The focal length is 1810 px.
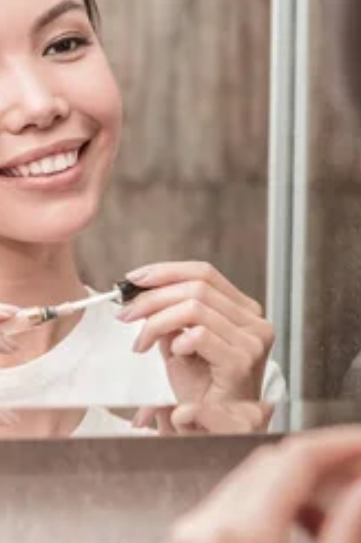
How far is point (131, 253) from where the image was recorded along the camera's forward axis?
105 centimetres

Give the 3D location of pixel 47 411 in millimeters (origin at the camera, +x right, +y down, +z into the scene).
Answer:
(-77, 81, 1050)

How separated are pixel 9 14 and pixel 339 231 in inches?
9.7

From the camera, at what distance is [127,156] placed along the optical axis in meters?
1.05

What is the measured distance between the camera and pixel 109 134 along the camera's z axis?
1.05 m

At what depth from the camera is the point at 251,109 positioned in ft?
3.54

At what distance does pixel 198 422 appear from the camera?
3.54 feet

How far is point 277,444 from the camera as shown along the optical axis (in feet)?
3.67

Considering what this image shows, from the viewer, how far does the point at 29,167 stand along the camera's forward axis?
1037 mm

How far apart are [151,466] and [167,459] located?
1cm

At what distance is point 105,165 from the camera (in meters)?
1.05

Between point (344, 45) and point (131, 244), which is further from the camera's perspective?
point (131, 244)

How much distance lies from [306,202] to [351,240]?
41 millimetres

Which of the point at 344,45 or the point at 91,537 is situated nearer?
the point at 344,45

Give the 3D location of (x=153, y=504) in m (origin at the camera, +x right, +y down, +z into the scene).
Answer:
(-0.02, 0.14, 1.09)

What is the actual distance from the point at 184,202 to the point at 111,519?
0.19 m

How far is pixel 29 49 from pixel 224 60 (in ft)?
0.39

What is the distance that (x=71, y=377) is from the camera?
1.05 meters

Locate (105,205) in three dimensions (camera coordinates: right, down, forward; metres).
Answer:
(-0.04, -0.04, 1.05)

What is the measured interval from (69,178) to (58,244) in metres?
0.04
